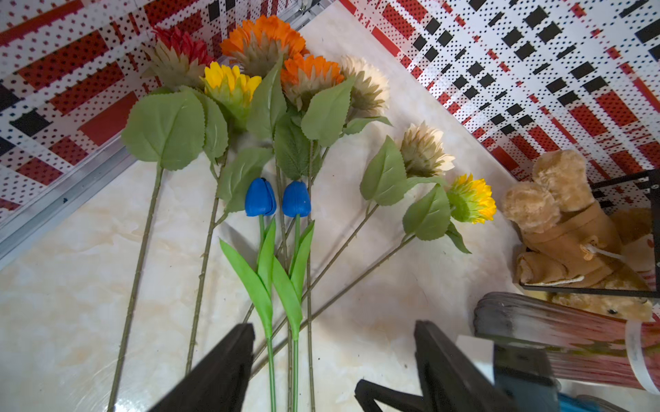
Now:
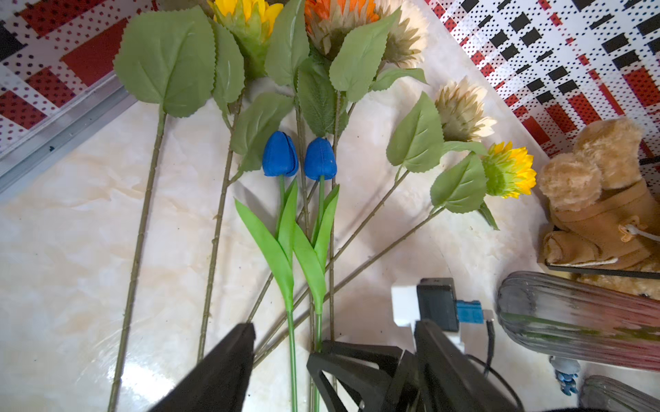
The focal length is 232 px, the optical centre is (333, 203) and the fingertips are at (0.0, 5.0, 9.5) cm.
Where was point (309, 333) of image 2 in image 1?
[287, 359]
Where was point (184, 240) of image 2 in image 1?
[175, 276]
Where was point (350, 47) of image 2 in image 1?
[318, 106]
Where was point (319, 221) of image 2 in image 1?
[295, 254]
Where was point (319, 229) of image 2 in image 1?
[295, 261]
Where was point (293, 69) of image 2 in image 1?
[271, 126]
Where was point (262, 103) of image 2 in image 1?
[244, 156]
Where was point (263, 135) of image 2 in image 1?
[246, 181]
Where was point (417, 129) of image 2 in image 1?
[384, 167]
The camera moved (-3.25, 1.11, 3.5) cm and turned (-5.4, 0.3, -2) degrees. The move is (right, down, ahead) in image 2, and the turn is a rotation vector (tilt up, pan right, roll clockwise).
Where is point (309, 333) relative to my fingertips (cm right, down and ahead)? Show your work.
Same point in image 1: (287, 359)
Lens distortion: small
With the camera's turn undone = (287, 359) rotated by (5.4, -0.3, 2) degrees = (284, 328)
Shift in x = 284 - 309 = -25 px
Pixels from centre = 284 - 333 = -49 px
Depth = (focal length × move right - pixels from centre × move ahead) / shift = (232 × (-3.25) - (-49) × 3.5) / (-25) = (-754 - (-171.5)) / (-25) = -582.5 / (-25) = 23.3 cm
Right of the camera ≈ -2.5 cm
Down from the camera ≈ 12.2 cm
From the fingertips = (right, down, depth) - fingertips = (-2.5, 12.2, 23.3) - (0.0, 5.0, 9.5) = (-2.5, 7.2, 13.8) cm
Between the fingers? no
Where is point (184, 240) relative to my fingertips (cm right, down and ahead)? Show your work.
Same point in image 1: (175, 276)
Lens distortion: small
With the camera's turn undone = (175, 276) rotated by (5.4, -0.3, 2) degrees = (175, 247)
Shift in x = 175 - 184 = -9 px, too small to triangulate
Depth ≈ 21.3 cm
Right of the camera ≈ -13.7 cm
Down from the camera ≈ 3.2 cm
From the fingertips = (right, down, depth) - fingertips = (-13.7, 3.2, 21.3) - (0.0, 5.0, 9.5) = (-13.7, -1.8, 11.8) cm
Between the fingers? no
